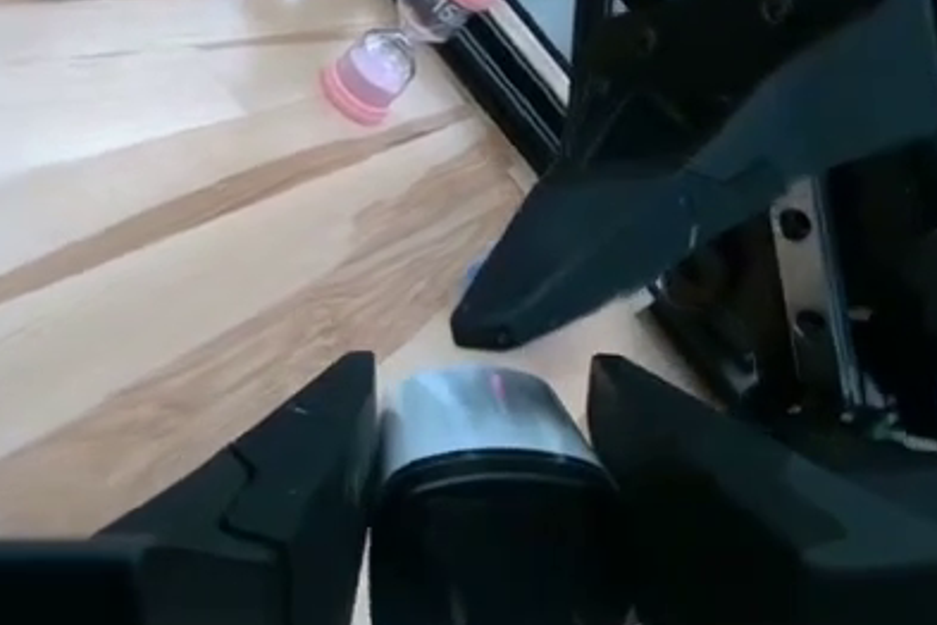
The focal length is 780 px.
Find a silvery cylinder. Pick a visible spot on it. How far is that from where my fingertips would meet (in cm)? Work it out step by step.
Where the fingertips would meet: at (485, 384), depth ≈ 10.9 cm
Silvery cylinder: at (473, 428), depth ≈ 8.8 cm
Ahead = object depth - fingertip depth = 8.8 - 10.9 = -2.1 cm
Right of the fingertips ≈ -0.3 cm
Down from the fingertips ≈ 0.1 cm
Straight-line distance = sqrt(ahead^2 + right^2 + down^2) = sqrt((-2.1)^2 + (-0.3)^2 + 0.1^2) = 2.1 cm
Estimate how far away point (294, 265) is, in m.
0.337
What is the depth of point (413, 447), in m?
0.087
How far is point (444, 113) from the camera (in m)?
0.500
